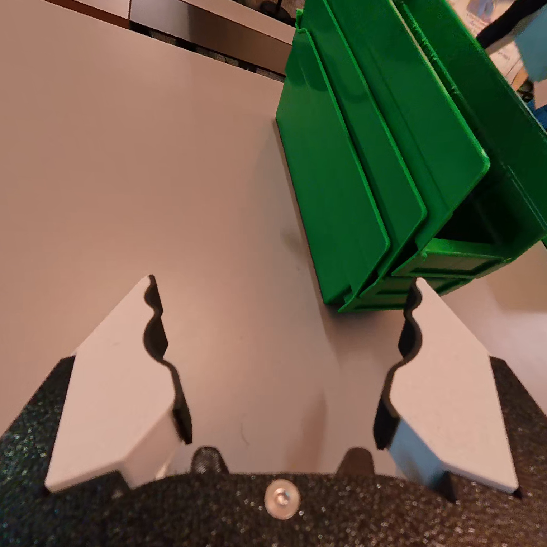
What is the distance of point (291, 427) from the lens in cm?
20.2

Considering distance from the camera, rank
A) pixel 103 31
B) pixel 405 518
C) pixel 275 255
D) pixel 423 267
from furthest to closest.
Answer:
pixel 103 31, pixel 275 255, pixel 423 267, pixel 405 518

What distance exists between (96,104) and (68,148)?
0.066 metres

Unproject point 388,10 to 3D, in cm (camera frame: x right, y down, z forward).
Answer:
(7.4, -16.3, 19.6)

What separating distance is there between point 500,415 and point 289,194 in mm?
292

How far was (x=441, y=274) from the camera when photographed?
0.204m

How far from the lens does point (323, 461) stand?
0.197 m

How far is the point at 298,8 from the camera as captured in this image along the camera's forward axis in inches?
89.24

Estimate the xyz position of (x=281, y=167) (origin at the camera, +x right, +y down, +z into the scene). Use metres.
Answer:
(0.012, -0.119, 0.347)

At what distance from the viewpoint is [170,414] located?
0.219 feet

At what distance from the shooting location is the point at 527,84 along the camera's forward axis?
3533 millimetres

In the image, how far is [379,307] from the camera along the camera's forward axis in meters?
0.251

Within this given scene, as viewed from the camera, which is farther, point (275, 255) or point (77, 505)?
point (275, 255)

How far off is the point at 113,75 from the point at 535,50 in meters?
0.367

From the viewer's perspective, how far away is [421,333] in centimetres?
9.0

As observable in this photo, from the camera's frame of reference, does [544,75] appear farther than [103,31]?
No

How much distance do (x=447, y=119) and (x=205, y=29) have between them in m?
0.415
